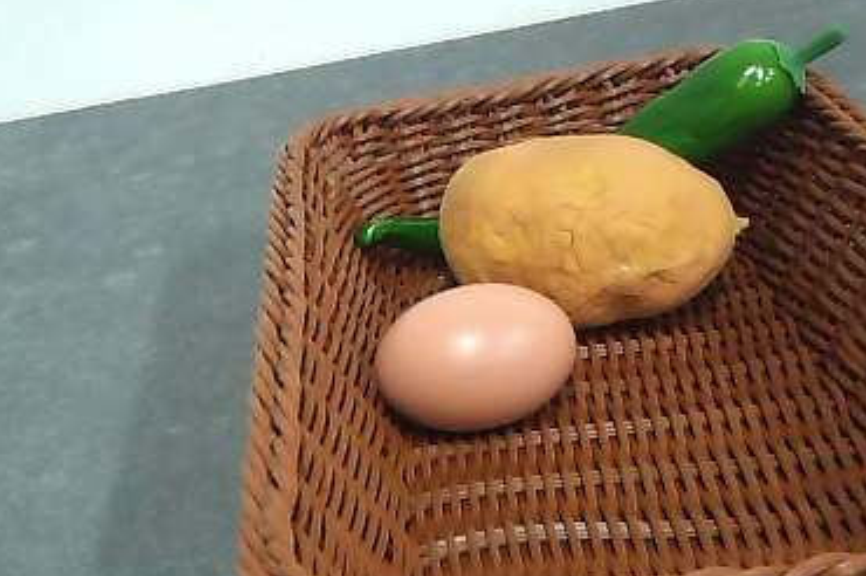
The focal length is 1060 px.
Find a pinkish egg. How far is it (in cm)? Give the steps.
Location: (476, 354)
Opposite edges: (380, 381), (573, 333)
Size in the image = sqrt((573 - 380)^2 + (381 - 333)^2) = 199 px
Real size: about 5.8 cm
Distance = focal length * real size / size in the image = 1060 * 5.8 / 199 = 30.9 cm
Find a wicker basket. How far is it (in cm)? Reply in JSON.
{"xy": [312, 542], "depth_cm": 23.2}
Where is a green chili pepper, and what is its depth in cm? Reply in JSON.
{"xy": [731, 97], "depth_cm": 36.1}
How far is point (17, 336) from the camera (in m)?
0.453
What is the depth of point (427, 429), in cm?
32.4
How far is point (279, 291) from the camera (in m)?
0.312
